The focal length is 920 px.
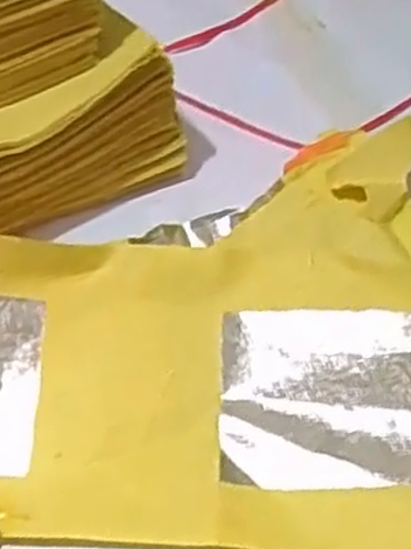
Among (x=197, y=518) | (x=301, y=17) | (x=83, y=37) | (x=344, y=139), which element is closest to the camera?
(x=197, y=518)

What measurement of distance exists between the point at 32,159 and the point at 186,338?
127 millimetres

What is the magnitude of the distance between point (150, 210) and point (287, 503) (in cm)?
20.5

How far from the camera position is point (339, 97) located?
674 millimetres

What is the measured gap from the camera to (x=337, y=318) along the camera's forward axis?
487 millimetres

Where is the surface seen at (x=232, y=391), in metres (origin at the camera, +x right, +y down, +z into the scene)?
(0.014, 0.059, 0.475)

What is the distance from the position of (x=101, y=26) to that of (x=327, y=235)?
167mm

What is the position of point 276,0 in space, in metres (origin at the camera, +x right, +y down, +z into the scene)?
(0.052, -0.200, 0.668)

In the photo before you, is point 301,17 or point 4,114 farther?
point 301,17

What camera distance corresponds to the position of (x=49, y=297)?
0.491 m

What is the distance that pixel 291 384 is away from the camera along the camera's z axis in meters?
0.473

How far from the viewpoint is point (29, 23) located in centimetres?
46.6

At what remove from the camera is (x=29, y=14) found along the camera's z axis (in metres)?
0.463

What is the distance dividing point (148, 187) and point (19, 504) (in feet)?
0.682

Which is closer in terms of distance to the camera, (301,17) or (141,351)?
(141,351)

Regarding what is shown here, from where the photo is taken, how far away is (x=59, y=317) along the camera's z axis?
48.8 cm

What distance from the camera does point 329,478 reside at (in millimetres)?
446

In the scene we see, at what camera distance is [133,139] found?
0.528 m

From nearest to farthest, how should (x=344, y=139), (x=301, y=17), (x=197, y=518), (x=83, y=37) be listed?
(x=197, y=518), (x=83, y=37), (x=344, y=139), (x=301, y=17)

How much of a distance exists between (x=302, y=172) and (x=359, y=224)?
0.159ft

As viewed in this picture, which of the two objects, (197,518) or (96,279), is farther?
(96,279)

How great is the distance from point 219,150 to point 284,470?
0.707ft

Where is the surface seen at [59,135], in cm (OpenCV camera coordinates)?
(-7.9, -7.5, 49.3)
